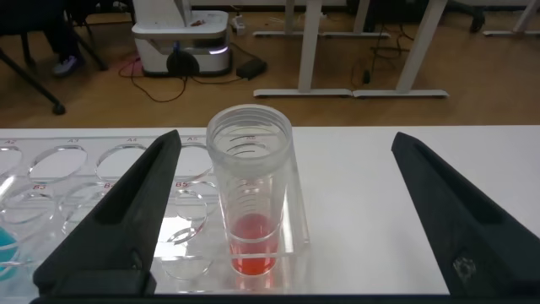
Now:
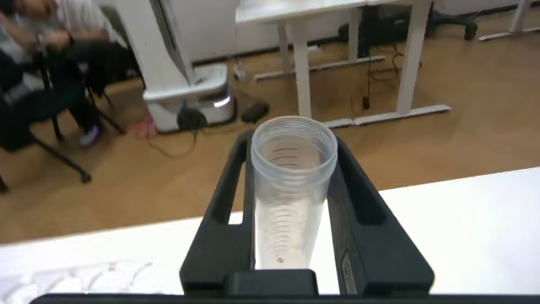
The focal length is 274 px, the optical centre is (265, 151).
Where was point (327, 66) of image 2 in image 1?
[330, 34]
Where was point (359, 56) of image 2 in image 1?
[364, 30]
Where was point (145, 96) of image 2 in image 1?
[134, 30]
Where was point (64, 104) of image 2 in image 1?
[36, 22]
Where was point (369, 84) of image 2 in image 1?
[373, 60]
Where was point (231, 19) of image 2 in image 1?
out of view
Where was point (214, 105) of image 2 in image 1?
[209, 53]
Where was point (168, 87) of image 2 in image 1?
[161, 23]
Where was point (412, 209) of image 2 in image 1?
[479, 144]
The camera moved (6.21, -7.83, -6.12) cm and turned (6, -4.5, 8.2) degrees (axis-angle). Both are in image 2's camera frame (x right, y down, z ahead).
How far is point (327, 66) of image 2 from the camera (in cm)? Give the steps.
In image 1: (330, 34)
Lens distortion: small
Corrected for the turn = (330, 34) rotated by (-6, 4.5, -8.2) degrees = (335, 55)
Disparity in y = 55 - 66 = -11 px
Pixels from centre = 55 - 151 = -96 px
Depth = (focal length · move down - pixels from centre · move ahead) / disparity = (274 · (-7.83) - (-96) · (-6.12)) / (-11) = (-2145.42 - 587.52) / (-11) = -2732.94 / (-11) = 248.4 cm
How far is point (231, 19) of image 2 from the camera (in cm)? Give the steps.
In image 1: out of view, so can't triangulate
Estimated depth ≈ 285.6 cm
